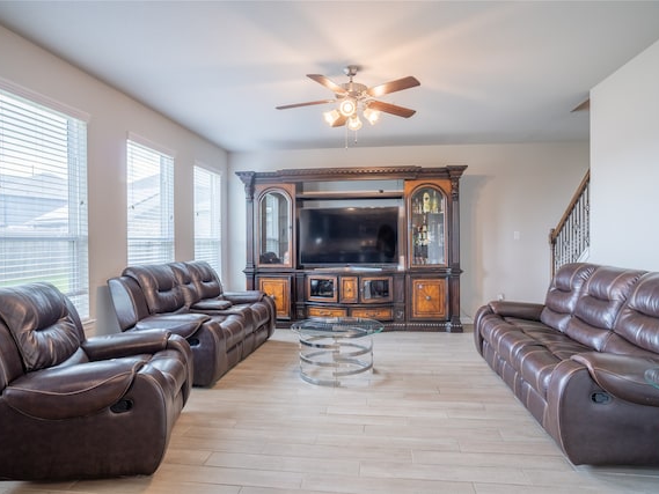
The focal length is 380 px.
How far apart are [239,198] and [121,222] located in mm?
2661

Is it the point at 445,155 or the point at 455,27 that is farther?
the point at 445,155

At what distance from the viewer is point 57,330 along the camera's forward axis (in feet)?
7.59

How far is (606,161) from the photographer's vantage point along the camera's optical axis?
3529 mm

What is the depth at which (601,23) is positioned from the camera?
2541 mm

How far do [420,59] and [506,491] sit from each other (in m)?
2.97

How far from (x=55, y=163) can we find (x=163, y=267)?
133 cm

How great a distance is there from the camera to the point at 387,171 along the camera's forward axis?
207 inches

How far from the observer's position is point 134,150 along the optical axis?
399cm

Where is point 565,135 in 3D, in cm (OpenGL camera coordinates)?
(333, 157, -525)

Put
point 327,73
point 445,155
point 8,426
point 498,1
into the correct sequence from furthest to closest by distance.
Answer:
point 445,155
point 327,73
point 498,1
point 8,426

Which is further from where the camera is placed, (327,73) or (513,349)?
(327,73)

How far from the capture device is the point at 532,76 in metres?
3.36

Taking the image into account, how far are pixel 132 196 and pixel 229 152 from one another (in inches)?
101

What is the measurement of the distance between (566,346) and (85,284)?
3.87 m

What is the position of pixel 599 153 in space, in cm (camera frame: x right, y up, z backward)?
(265, 92, -364)

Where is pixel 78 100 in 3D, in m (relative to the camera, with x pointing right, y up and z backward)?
(-2.10, 1.23, -3.21)

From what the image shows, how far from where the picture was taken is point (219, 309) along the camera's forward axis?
3983 mm

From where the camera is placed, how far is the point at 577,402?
1929 mm

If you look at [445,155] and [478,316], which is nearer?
[478,316]

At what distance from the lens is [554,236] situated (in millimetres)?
5413

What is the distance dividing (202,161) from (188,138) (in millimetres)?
443

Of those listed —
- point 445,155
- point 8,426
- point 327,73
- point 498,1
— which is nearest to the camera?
point 8,426
